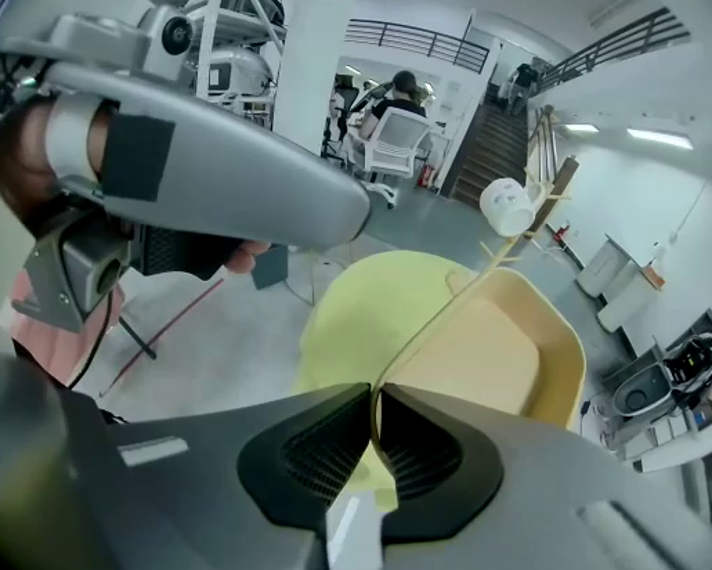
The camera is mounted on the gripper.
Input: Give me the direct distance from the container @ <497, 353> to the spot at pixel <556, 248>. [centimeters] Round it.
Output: About 395 centimeters
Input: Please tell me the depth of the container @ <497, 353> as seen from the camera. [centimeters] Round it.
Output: About 14 centimeters
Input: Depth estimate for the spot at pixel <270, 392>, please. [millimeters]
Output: About 929 millimeters
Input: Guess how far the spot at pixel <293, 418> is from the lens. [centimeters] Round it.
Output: About 7 centimeters
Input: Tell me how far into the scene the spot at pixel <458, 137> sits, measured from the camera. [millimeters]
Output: About 2081 millimeters
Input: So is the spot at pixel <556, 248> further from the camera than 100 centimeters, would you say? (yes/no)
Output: Yes
